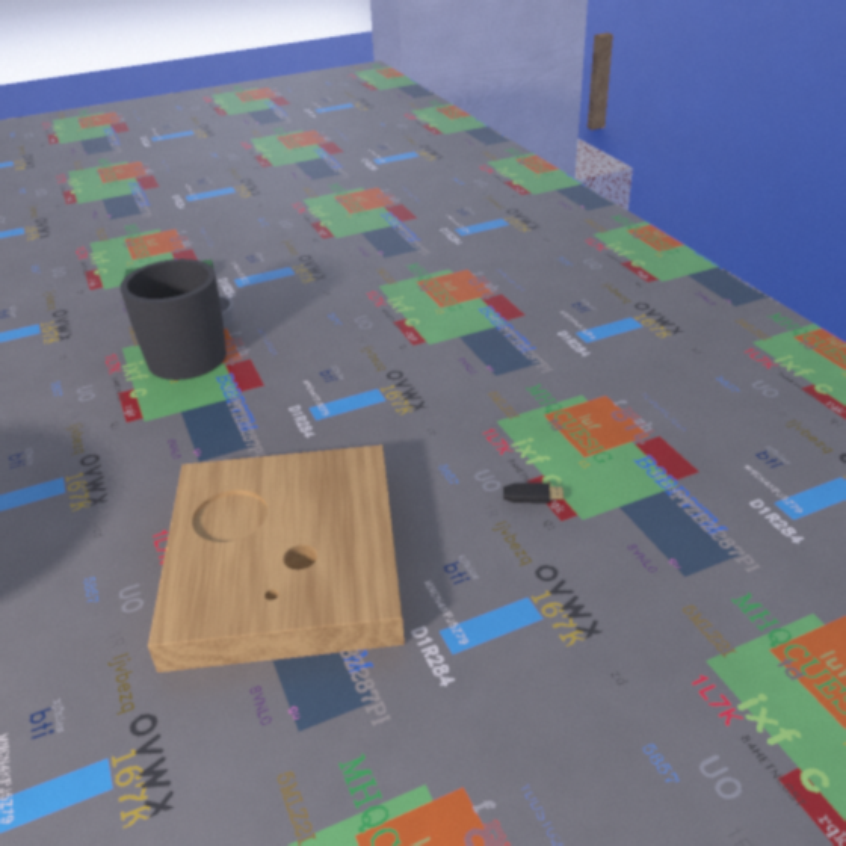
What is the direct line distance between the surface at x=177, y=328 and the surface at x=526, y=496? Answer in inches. ~9.9 inches
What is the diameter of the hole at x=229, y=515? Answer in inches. ~1.5 inches
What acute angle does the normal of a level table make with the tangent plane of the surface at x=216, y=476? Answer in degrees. ~90°
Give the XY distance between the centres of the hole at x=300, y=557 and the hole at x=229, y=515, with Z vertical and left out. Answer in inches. ~2.0 inches
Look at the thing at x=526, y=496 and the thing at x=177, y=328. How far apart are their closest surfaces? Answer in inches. ~9.0 inches
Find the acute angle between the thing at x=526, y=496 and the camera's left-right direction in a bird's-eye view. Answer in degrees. ~3°
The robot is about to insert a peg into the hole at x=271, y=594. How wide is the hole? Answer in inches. ~0.3 inches
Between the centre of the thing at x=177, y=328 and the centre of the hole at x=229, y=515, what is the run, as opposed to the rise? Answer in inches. ~7.6 inches
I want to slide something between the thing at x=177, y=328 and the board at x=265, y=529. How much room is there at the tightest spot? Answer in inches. ~4.4 inches
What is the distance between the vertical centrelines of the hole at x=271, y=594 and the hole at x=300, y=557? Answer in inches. ~1.0 inches
